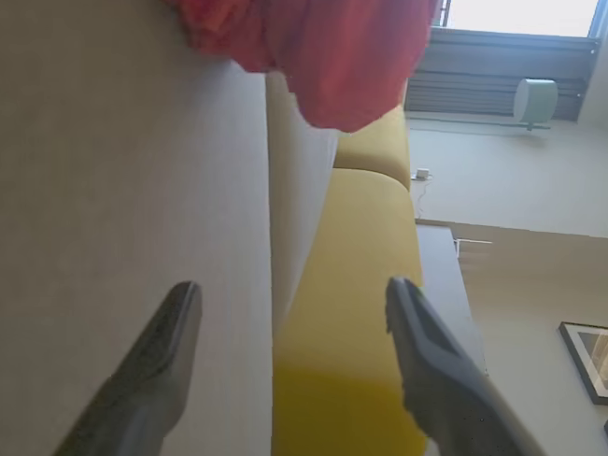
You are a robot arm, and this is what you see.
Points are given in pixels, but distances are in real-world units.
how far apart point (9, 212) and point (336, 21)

0.138 metres

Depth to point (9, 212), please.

0.130 metres

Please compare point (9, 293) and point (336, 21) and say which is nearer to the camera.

point (9, 293)

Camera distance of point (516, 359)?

1.766 metres

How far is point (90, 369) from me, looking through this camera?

0.173 metres

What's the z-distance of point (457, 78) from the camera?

3.775 metres

